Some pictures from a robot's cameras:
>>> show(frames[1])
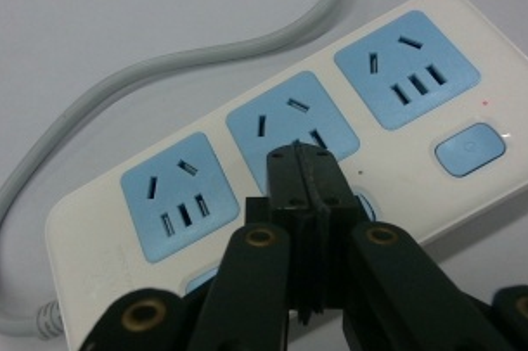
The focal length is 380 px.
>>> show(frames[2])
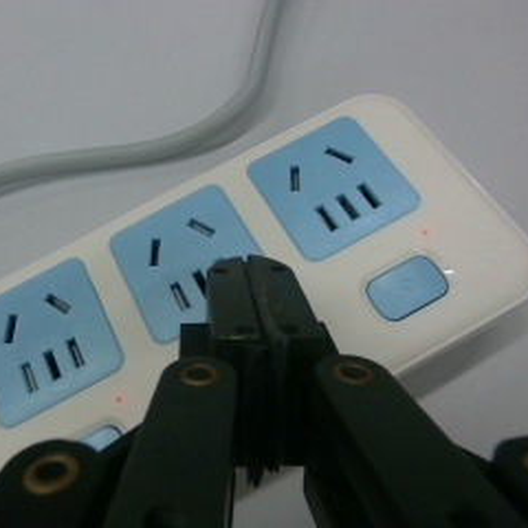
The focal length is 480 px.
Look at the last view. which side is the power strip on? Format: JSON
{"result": "left"}
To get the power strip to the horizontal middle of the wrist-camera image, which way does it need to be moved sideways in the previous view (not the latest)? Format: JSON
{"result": "left"}
